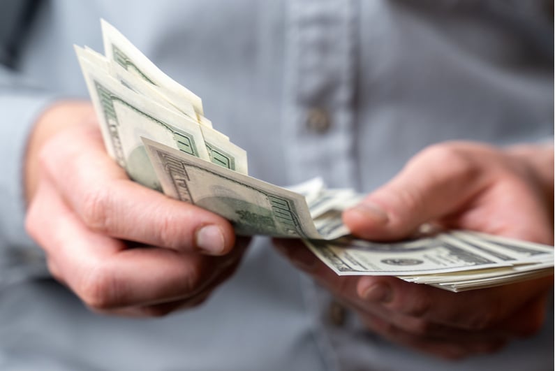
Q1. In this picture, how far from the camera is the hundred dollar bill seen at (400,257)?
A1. About 0.351 m.

